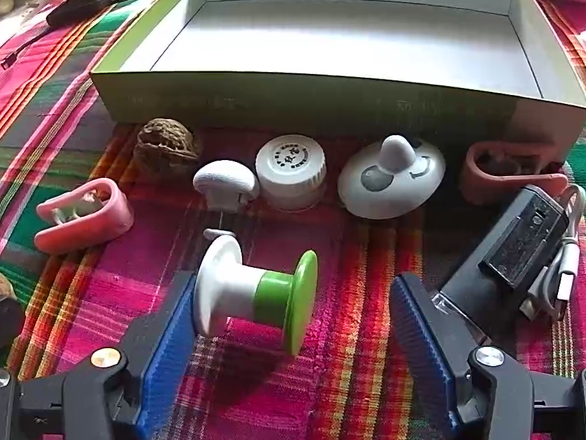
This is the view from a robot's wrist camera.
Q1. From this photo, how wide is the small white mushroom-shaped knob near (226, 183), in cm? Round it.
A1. 2 centimetres

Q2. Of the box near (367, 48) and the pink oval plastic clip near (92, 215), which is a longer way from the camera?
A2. the box

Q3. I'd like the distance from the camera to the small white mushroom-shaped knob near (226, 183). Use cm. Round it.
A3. 14 centimetres

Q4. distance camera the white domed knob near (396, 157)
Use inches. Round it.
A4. 5 inches

